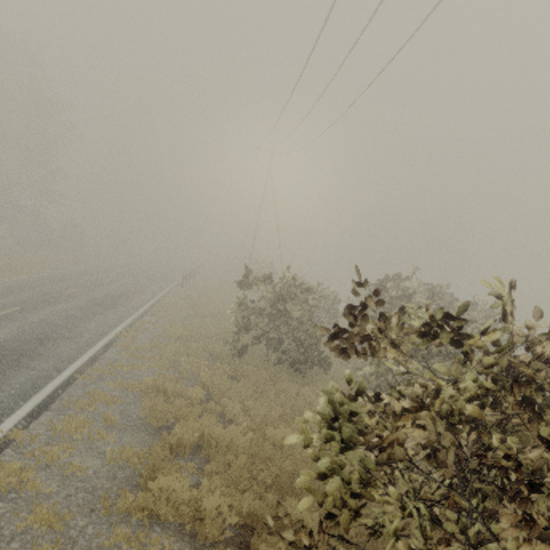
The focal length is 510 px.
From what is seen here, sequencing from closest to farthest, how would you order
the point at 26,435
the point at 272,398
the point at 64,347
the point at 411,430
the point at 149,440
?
1. the point at 411,430
2. the point at 26,435
3. the point at 149,440
4. the point at 272,398
5. the point at 64,347

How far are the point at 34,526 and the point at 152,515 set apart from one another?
1426mm

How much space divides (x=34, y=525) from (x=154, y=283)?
1136 inches

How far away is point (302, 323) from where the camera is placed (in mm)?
15134

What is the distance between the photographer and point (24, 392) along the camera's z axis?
9.86 m

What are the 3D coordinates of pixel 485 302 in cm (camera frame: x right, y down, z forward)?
(796, 109, 1957)

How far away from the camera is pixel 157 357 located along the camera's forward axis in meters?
14.7

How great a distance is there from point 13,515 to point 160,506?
1.74m

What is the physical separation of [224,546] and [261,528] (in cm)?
90

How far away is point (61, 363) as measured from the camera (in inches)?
481

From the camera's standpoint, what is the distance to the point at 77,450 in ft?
26.7

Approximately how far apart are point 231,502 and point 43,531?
2.33 m

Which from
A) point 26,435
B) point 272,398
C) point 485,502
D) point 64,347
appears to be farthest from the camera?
point 64,347

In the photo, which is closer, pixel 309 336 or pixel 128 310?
pixel 309 336

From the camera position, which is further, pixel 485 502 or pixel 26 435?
pixel 26 435

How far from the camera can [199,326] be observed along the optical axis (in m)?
18.3

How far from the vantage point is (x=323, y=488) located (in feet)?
27.1

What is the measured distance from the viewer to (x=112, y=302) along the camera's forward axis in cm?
2273

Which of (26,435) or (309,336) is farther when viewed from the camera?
(309,336)

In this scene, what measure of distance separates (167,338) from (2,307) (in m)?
5.68

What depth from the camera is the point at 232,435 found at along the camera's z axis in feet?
28.0

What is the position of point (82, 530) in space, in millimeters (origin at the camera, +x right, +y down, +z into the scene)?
(-2311, 3057, 6060)
